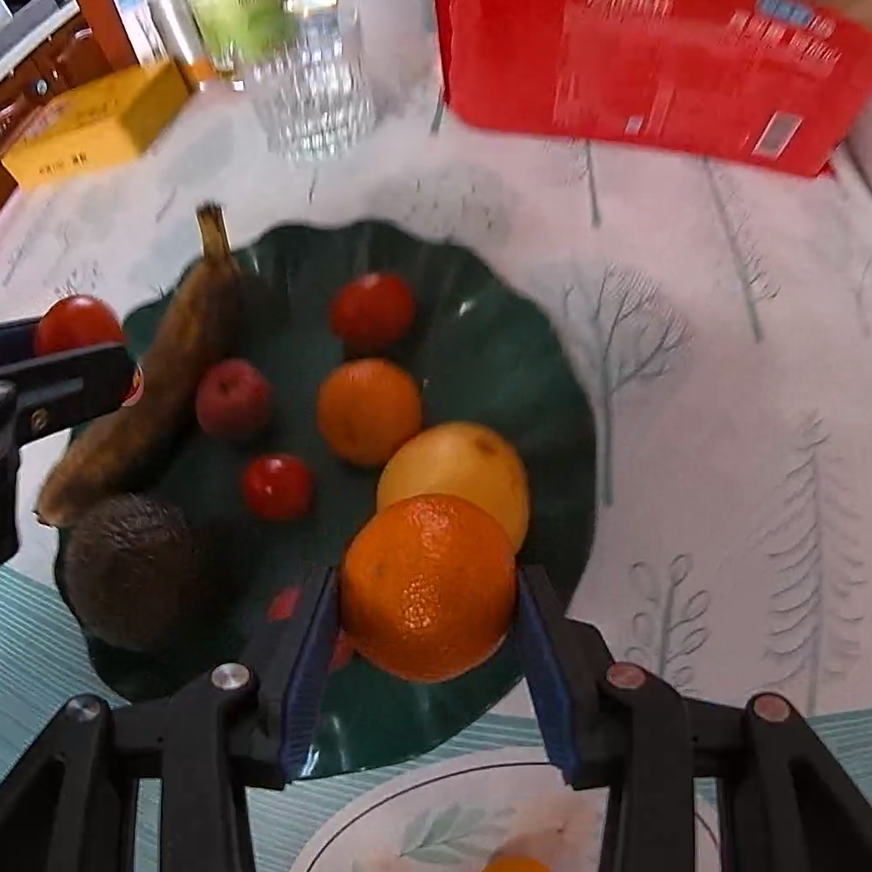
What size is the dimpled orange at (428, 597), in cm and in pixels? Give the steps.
Actual size ≈ 4.4 cm
Edges: (428, 493), (428, 683)
Size in pixels = 683 - 493 = 190 px
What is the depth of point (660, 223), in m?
0.245
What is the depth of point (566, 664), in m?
0.082
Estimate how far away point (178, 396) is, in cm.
20.1
